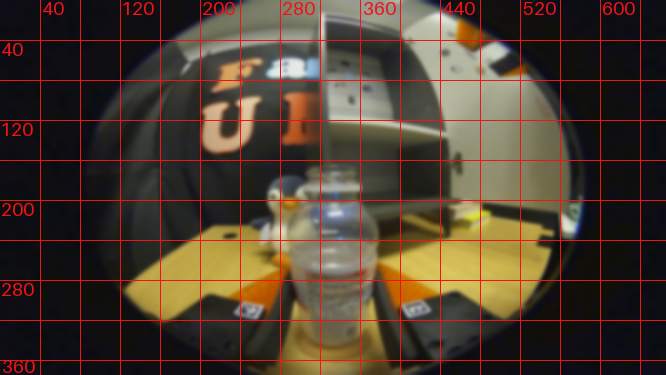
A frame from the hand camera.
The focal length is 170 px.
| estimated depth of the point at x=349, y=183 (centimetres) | 11 |
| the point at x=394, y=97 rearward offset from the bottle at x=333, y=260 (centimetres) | 48 |
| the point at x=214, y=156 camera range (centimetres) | 62 |
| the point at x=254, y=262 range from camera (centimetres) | 34 |
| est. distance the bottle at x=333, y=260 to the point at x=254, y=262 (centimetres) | 35 |
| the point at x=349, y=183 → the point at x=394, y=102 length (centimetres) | 68 |
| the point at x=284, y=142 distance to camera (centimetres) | 68 |
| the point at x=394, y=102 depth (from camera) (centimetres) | 59 |
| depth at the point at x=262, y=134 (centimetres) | 66 |
